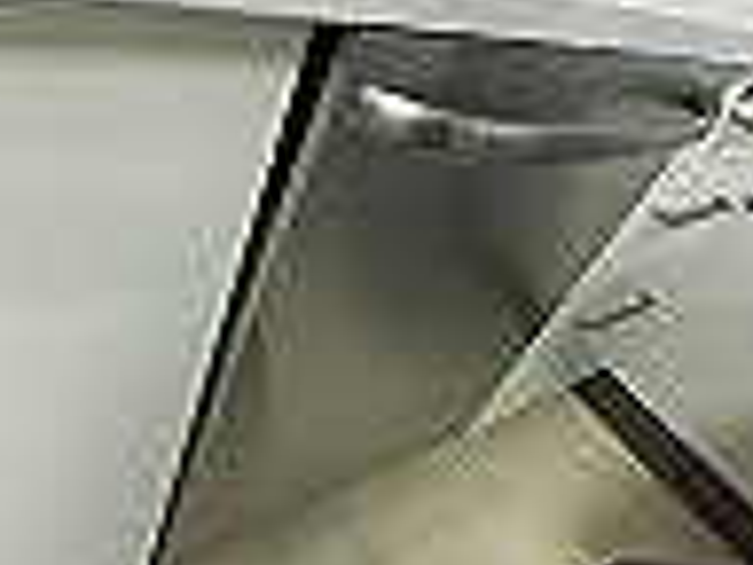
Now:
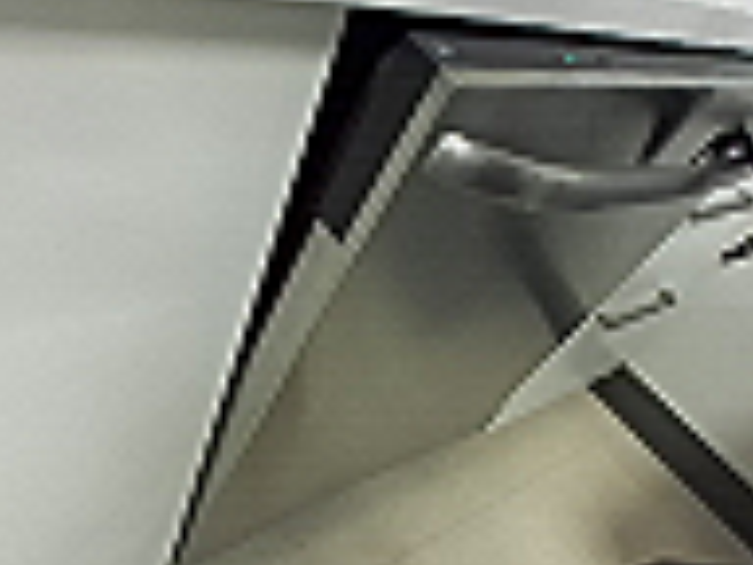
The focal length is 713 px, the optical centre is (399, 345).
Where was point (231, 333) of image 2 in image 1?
[208, 329]
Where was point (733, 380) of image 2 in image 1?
[711, 382]
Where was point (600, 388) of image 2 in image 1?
[583, 389]
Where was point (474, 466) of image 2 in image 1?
[456, 468]
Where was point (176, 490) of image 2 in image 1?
[153, 496]
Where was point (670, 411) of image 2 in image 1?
[648, 412]
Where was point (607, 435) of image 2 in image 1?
[589, 436]
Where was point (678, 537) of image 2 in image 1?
[656, 537]
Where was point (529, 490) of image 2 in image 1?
[511, 491]
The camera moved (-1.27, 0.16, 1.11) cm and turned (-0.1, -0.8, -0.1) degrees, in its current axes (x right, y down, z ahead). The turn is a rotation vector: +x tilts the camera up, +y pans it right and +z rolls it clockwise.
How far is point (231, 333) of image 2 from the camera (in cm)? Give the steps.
Same point in image 1: (208, 329)
Lens distortion: small
With the camera's turn undone = (208, 329) rotated by (0.1, 0.8, 0.1) degrees = (219, 327)
Disparity in x = 219 - 231 = -12 px
Pixels from centre = 219 - 399 = -180 px
Depth = (focal length * move right - pixels from centre * move ahead) / disparity = (713 * (-1.27) - (-180) * 1.11) / (-12) = (-905.51 - (-199.8)) / (-12) = -705.71 / (-12) = 58.8 cm
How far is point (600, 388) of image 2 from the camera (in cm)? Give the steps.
Same point in image 1: (583, 389)
Lens distortion: small
With the camera's turn undone = (583, 389) rotated by (0.1, 0.8, 0.1) degrees = (594, 388)
Disparity in x = 594 - 600 = -6 px, too small to triangulate
Depth by eye: about 162.4 cm
